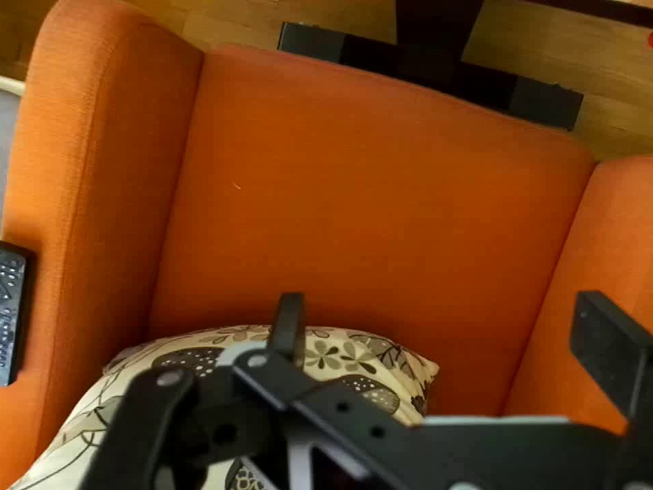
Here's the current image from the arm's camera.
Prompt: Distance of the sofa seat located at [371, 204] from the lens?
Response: about 698 mm

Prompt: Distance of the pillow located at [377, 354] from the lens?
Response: about 653 mm

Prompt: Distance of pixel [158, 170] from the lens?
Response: about 667 mm

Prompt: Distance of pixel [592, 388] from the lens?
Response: about 520 mm

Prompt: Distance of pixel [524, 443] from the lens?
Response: about 90 mm

